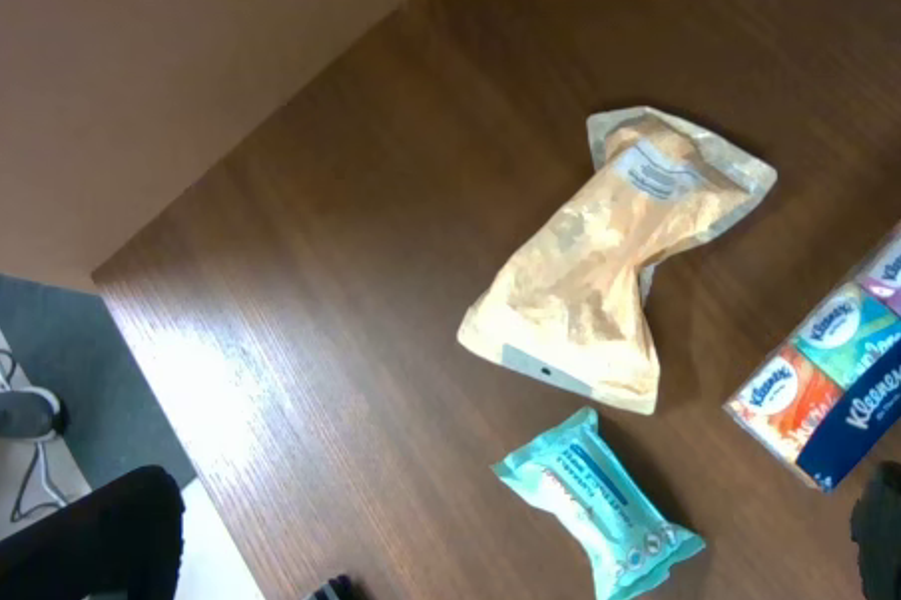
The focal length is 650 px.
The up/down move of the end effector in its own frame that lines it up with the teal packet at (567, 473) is 22.0cm down.
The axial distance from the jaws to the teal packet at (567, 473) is 24.1cm.
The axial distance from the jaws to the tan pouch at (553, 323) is 31.2cm.
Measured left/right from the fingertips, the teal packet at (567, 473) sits 1.5cm to the right.
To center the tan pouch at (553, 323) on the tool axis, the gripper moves 0.7cm to the right and 15.2cm down.
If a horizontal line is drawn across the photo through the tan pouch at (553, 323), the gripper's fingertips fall below it.
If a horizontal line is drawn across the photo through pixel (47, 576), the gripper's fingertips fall above it.
